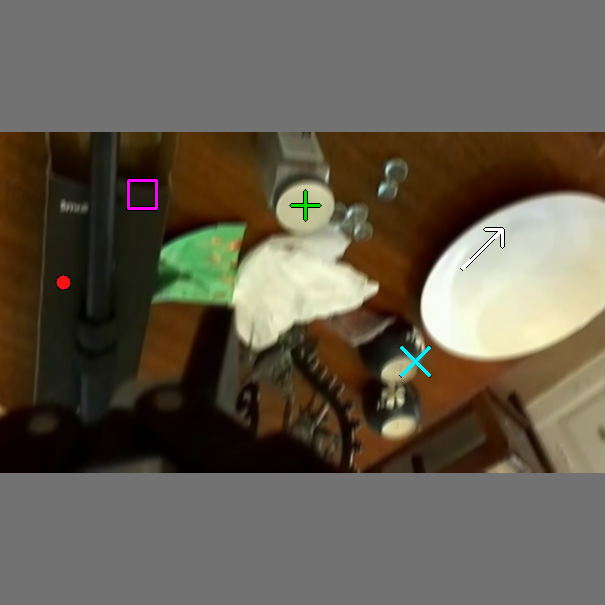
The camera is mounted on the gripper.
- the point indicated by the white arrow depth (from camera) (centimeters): 66.7
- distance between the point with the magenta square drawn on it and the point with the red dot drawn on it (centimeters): 10.3
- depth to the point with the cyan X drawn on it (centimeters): 71.5
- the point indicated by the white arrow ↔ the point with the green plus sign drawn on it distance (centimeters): 25.8
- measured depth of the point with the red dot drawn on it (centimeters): 54.8
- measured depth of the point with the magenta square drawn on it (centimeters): 50.7
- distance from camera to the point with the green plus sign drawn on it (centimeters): 49.1
